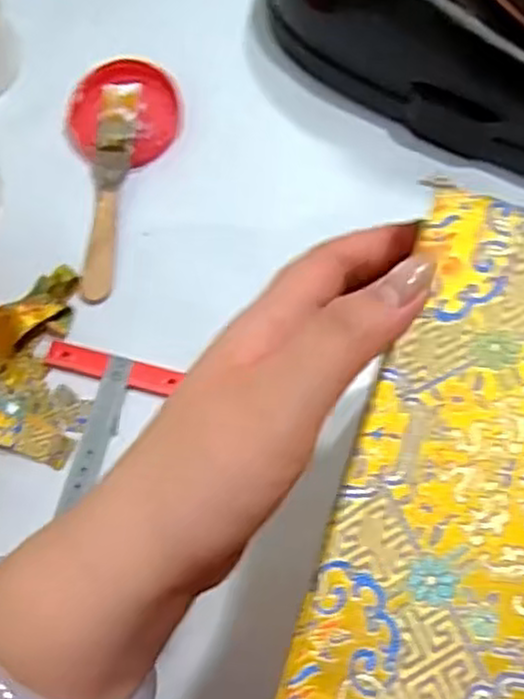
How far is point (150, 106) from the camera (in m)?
0.46
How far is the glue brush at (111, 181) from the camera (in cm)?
45.4
